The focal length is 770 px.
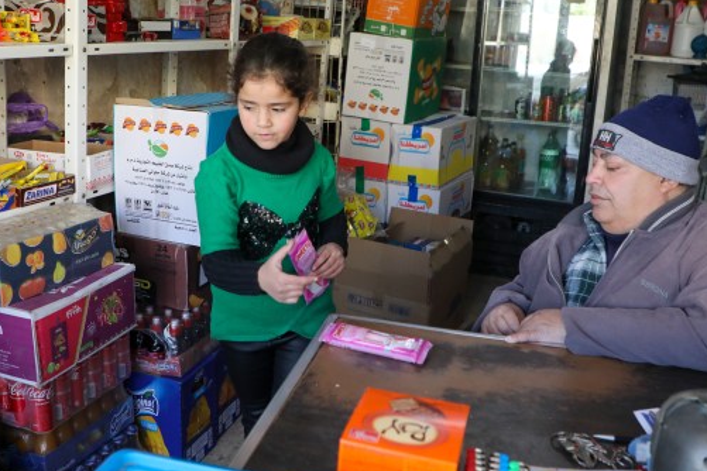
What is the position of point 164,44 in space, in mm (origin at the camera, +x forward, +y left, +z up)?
(2883, 716, 725)

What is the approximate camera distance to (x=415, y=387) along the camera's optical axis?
1.48 metres

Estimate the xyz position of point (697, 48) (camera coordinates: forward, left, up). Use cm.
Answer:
(485, -220, 119)

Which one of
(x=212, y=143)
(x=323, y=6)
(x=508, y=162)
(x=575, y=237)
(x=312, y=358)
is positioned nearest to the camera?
(x=312, y=358)

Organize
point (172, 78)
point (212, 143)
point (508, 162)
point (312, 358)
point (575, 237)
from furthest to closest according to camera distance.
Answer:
point (508, 162), point (172, 78), point (212, 143), point (575, 237), point (312, 358)

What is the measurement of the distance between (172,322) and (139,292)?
8.6 inches

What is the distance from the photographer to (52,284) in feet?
7.50

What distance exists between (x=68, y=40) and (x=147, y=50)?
0.38 m

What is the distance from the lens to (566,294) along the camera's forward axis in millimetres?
1962

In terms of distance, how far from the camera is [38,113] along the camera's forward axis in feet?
9.23

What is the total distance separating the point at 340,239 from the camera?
2.29m

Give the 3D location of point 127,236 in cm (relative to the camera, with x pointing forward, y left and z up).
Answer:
(288, 84, 0)

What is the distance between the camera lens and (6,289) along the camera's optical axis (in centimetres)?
212

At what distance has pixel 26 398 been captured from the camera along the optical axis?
2.27m

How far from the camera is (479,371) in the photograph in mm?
1566

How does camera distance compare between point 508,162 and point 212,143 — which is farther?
point 508,162

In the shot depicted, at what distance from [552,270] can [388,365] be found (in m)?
0.61

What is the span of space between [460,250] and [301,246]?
91.5 inches

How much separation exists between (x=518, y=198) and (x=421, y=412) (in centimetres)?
455

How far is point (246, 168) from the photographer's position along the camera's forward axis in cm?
207

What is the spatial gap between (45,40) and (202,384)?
1.38 metres

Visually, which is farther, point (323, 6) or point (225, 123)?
point (323, 6)
